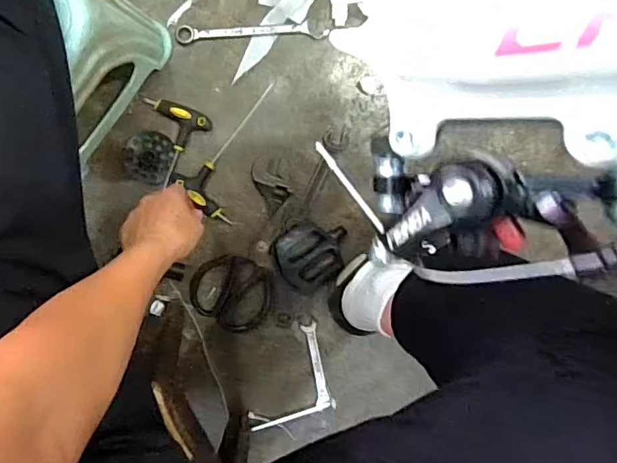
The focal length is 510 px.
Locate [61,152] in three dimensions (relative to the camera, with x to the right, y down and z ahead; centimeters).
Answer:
(-23.2, -7.3, 44.6)

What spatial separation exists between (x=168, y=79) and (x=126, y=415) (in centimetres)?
44.2

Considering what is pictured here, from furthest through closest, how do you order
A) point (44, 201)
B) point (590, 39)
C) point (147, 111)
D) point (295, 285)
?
1. point (295, 285)
2. point (147, 111)
3. point (44, 201)
4. point (590, 39)

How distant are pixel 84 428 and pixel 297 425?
0.52m

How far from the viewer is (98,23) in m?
0.47

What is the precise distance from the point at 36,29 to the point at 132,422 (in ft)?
1.18

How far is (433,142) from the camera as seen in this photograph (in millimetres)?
177

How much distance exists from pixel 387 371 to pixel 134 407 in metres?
0.42

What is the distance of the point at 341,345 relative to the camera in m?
0.82

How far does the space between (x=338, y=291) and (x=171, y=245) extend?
312 mm

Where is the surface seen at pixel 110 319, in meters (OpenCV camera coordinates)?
(-0.149, 0.065, 0.377)

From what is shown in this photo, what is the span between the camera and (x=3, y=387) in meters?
0.28

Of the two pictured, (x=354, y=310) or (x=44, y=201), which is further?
(x=354, y=310)

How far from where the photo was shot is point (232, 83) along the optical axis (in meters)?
0.69

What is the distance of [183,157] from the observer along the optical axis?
0.70 m

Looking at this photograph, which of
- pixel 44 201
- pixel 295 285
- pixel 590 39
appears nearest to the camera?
pixel 590 39

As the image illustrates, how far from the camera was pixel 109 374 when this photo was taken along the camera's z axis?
0.36 meters

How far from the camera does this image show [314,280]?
75.8 centimetres

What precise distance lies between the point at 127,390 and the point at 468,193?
409 mm

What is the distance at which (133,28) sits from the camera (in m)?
0.53

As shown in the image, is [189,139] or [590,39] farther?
[189,139]

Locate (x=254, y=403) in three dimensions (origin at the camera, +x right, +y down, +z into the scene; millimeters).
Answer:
(-88, 250, 804)
